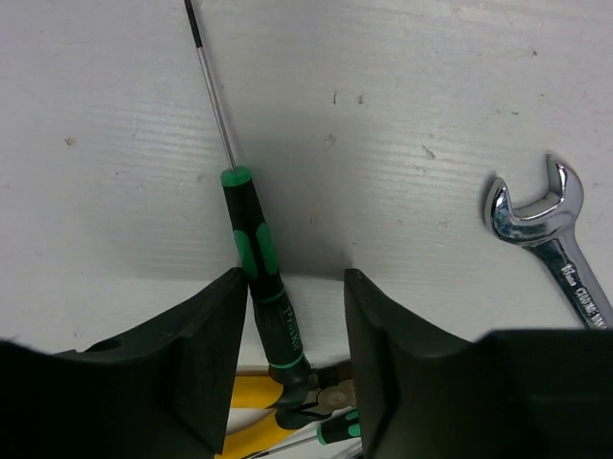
Camera distance of the point at (370, 146)? [cm] No need to be exact.
12 centimetres.
Which is the more faraway one, the point at (441, 40) or the point at (578, 435)?
The point at (441, 40).
Can you tell how far the point at (293, 190) is from the camera? [cm] No need to be exact.
13 centimetres.
need distance the point at (578, 435) to the point at (441, 40)
[cm] No need to be exact.
11 centimetres.
What's the camera's distance to the point at (381, 295)? [cm] No need to be exact.
11 centimetres.
Camera distance of the point at (32, 49)? [cm] No need to be exact.
11 centimetres.
Calculate the distance from the point at (370, 146) to the point at (106, 150). [cm] No need to be exact.
9 centimetres.
